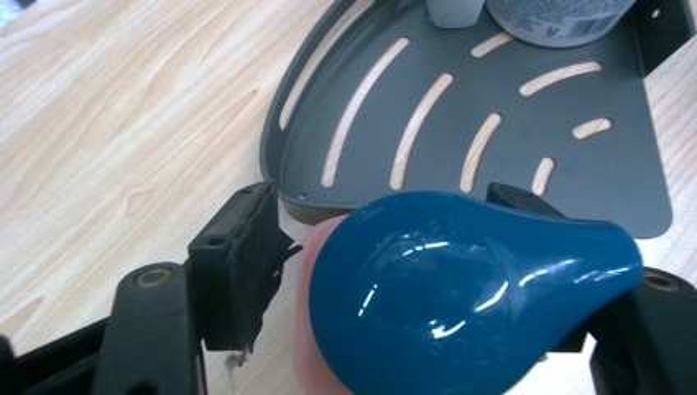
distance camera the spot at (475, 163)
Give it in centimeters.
21.0 cm
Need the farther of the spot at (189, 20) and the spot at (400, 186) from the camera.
The spot at (189, 20)
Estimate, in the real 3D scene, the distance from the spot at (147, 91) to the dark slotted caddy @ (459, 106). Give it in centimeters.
20.8 cm
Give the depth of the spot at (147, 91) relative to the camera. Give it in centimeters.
24.2 cm
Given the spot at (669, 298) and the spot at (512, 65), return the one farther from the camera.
The spot at (512, 65)
